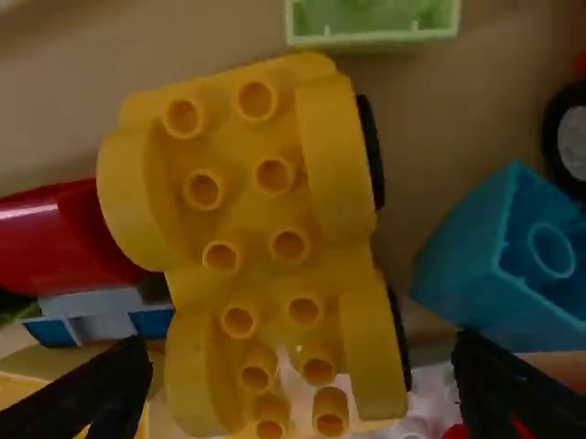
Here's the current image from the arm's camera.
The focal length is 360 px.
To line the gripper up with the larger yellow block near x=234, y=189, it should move 0.6 inches left and 1.8 inches up.
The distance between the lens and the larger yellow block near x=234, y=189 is 3.0 inches.
